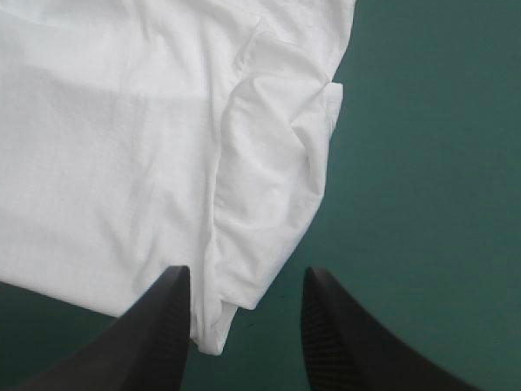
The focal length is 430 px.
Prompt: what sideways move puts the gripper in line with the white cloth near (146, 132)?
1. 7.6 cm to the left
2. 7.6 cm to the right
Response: 1

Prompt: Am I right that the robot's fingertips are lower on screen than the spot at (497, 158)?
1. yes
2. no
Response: 1

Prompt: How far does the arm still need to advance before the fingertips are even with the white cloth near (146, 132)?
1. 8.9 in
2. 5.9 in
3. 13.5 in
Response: 1

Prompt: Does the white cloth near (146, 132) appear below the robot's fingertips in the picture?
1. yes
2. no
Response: 2

